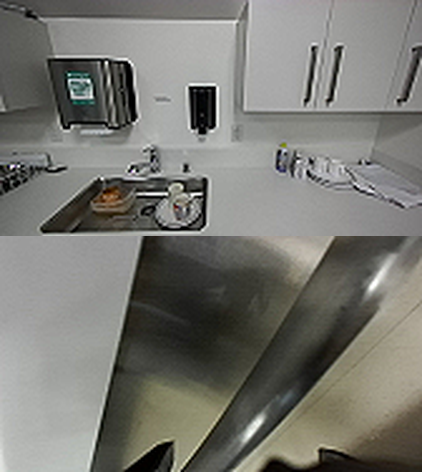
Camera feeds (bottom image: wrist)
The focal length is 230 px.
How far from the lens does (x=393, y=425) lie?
70.7 centimetres

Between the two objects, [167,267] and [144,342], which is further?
[144,342]

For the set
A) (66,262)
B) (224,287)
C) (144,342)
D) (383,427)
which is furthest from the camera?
(383,427)

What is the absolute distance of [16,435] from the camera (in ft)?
0.56

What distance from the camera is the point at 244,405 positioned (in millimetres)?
159

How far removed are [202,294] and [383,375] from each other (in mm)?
782

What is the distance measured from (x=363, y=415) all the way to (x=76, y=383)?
87.5cm

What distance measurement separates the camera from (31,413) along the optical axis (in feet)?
0.52

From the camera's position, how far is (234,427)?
0.548 feet

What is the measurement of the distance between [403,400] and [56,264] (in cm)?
88.9

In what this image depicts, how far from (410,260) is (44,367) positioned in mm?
202

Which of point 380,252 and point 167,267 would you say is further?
point 167,267

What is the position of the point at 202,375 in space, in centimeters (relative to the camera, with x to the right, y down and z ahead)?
(-0.7, 1.9, 20.1)

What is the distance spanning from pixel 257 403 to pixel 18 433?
179 mm

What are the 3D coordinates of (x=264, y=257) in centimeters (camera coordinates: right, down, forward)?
(3.1, -5.5, 12.9)

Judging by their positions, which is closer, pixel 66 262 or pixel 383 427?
pixel 66 262

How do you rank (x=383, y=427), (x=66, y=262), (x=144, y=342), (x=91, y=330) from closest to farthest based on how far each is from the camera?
(x=66, y=262) → (x=91, y=330) → (x=144, y=342) → (x=383, y=427)

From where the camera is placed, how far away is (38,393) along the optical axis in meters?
0.15

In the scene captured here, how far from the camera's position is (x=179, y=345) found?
17.5 cm

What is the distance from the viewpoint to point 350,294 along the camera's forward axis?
0.365ft

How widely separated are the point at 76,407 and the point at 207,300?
0.12 metres

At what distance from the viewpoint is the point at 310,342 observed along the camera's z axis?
0.13m

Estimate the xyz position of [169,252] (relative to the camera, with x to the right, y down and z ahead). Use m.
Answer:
(-0.023, -0.057, 0.126)
